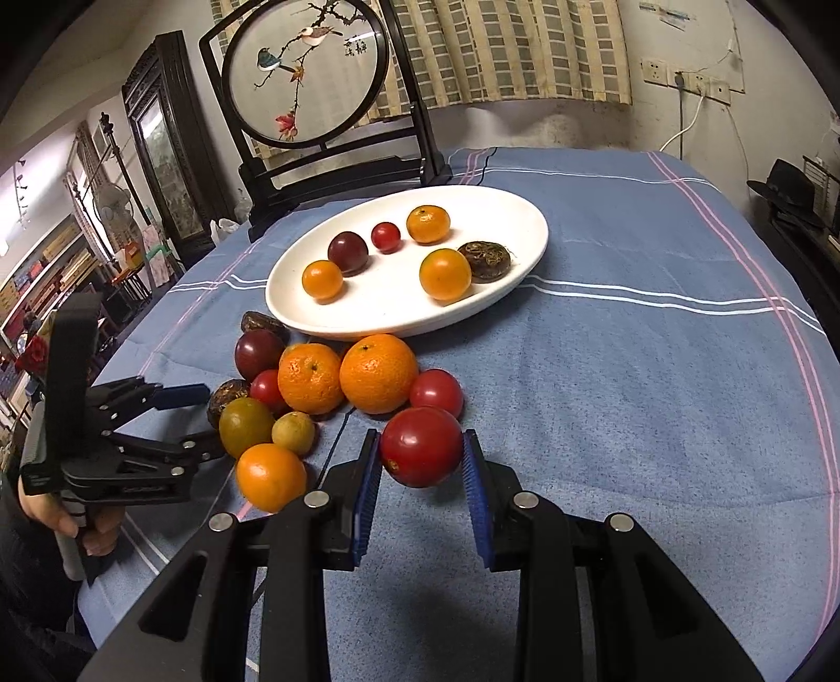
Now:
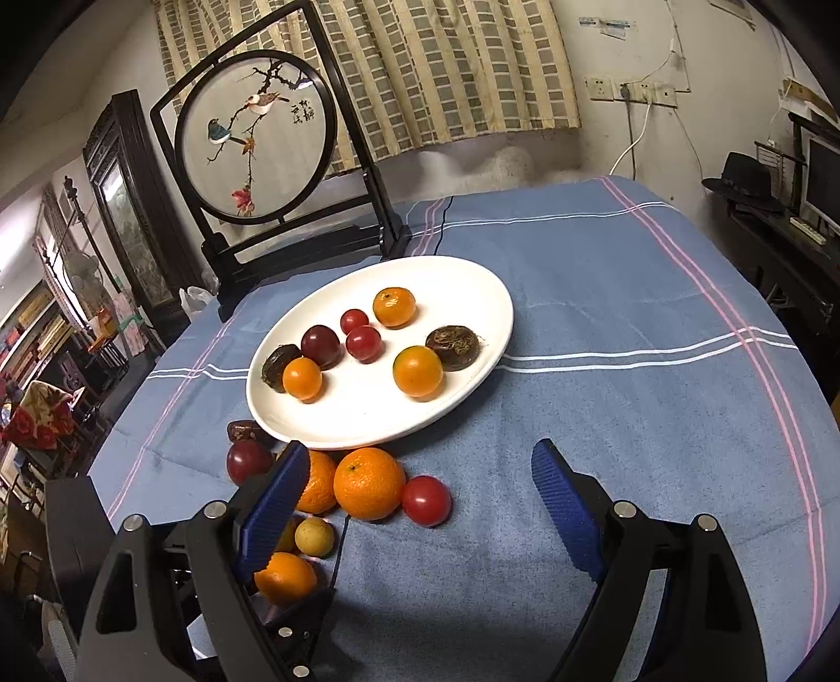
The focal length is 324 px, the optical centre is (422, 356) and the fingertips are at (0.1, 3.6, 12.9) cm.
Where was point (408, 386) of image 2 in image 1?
[433, 287]
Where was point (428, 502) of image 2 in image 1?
[438, 397]
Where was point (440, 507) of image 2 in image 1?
[451, 404]
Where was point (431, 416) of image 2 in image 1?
[454, 314]
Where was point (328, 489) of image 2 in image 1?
[336, 378]
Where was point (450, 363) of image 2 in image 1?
[479, 273]
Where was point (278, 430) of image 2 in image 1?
[293, 319]
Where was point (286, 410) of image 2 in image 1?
[304, 305]
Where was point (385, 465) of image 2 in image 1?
[399, 350]
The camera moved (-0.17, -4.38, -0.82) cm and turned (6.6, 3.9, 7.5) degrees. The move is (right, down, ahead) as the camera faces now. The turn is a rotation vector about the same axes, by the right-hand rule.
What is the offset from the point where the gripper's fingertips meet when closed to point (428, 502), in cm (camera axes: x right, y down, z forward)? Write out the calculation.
Match in image 1: (438, 397)
Lens distortion: too large to triangulate
Depth by eye ≈ 16.3 cm
Right of the camera ≈ 0.3 cm
Down from the camera ≈ 7.9 cm
From the fingertips = (right, down, depth) - fingertips = (0.3, 7.9, 16.3) - (0.1, 3.6, 12.9) = (0.2, 4.3, 3.4) cm
Between the fingers? no
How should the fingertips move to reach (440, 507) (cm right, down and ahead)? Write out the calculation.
Match in image 1: (451, 404)
Lens distortion: too large to triangulate
Depth by eye ≈ 16.3 cm
Right of the camera ≈ 1.0 cm
Down from the camera ≈ 8.2 cm
From the fingertips = (right, down, depth) - fingertips = (1.0, 8.2, 16.3) - (0.1, 3.6, 12.9) = (0.9, 4.6, 3.4) cm
Between the fingers? no
